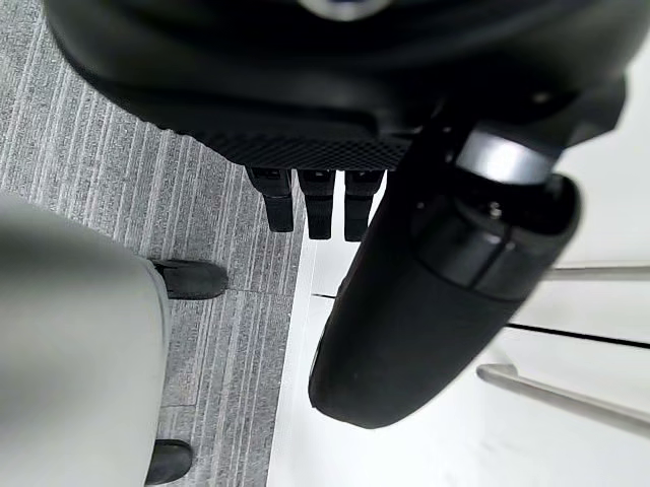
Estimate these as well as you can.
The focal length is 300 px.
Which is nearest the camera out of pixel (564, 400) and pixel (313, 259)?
pixel (564, 400)
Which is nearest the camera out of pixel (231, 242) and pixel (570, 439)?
pixel (570, 439)
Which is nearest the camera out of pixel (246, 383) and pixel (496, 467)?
pixel (496, 467)
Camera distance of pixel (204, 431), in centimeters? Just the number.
54.8
